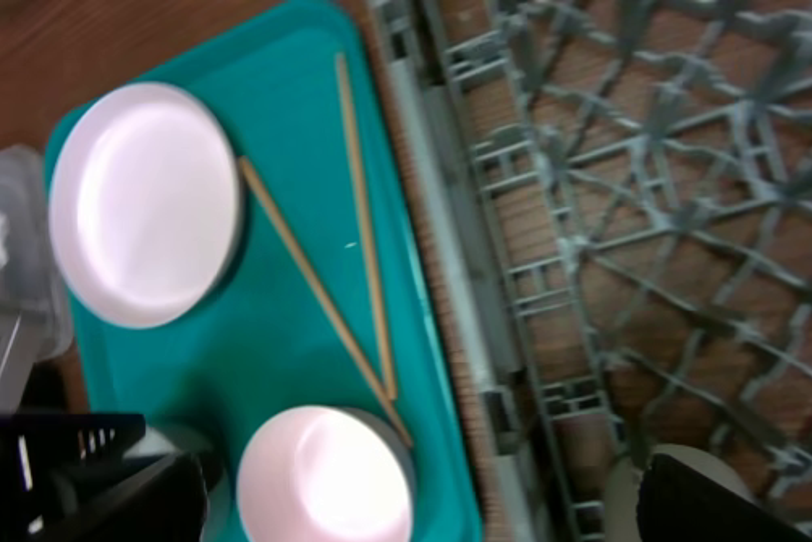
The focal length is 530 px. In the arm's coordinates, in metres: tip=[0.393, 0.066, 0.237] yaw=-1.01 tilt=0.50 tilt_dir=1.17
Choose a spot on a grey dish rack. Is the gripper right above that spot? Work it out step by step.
Grey dish rack: pixel (709, 138)
Where the gripper would land: (537, 338)
Offset right in the picture ≈ 0.090 m
Offset up in the picture ≈ 0.112 m
Picture right, in the arm's axes = (cos(yaw), sin(yaw)) = (cos(-1.01), sin(-1.01)) = (0.532, -0.847)
Picture up, in the arm's axes = (-sin(yaw), cos(yaw)) = (0.847, 0.532)
Move = offset right · picture right + offset up · picture up = 0.090 · (0.532, -0.847) + 0.112 · (0.847, 0.532) = (0.143, -0.017) m
New position = tip + move = (0.393, 0.066) + (0.143, -0.017) = (0.536, 0.049) m
Distance to move = √(0.143² + (-0.017)²) = 0.144 m
Lined up (within 0.02 m)? 0.144 ≥ 0.02, so no
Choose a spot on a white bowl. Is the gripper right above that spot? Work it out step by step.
White bowl: pixel (324, 474)
Where the gripper would land: (537, 338)
Offset right in the picture ≈ -0.147 m
Offset up in the picture ≈ -0.102 m
Picture right, in the arm's axes = (cos(yaw), sin(yaw)) = (cos(-1.01), sin(-1.01)) = (0.532, -0.847)
Picture up, in the arm's axes = (-sin(yaw), cos(yaw)) = (0.847, 0.532)
Move = offset right · picture right + offset up · picture up = -0.147 · (0.532, -0.847) + (-0.102) · (0.847, 0.532) = (-0.165, 0.070) m
New position = tip + move = (0.393, 0.066) + (-0.165, 0.070) = (0.228, 0.136) m
Distance to move = √((-0.165)² + 0.070²) = 0.179 m
Lined up (within 0.02 m)? 0.179 ≥ 0.02, so no
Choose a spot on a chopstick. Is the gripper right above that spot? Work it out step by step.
Chopstick: pixel (249, 172)
Where the gripper would land: (537, 338)
Offset right in the picture ≈ -0.207 m
Offset up in the picture ≈ 0.114 m
Picture right, in the arm's axes = (cos(yaw), sin(yaw)) = (cos(-1.01), sin(-1.01)) = (0.532, -0.847)
Picture up, in the arm's axes = (-sin(yaw), cos(yaw)) = (0.847, 0.532)
Move = offset right · picture right + offset up · picture up = -0.207 · (0.532, -0.847) + 0.114 · (0.847, 0.532) = (-0.014, 0.236) m
New position = tip + move = (0.393, 0.066) + (-0.014, 0.236) = (0.379, 0.302) m
Distance to move = √((-0.014)² + 0.236²) = 0.236 m
Lined up (within 0.02 m)? 0.236 ≥ 0.02, so no
